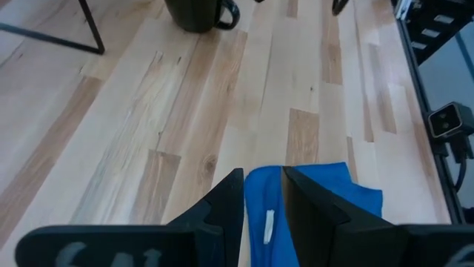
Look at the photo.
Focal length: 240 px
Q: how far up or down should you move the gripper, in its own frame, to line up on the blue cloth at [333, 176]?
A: Down 10.1 cm
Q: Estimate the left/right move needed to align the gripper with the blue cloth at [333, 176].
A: Right 11.2 cm
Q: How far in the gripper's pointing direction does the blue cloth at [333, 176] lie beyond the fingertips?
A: 17.9 cm
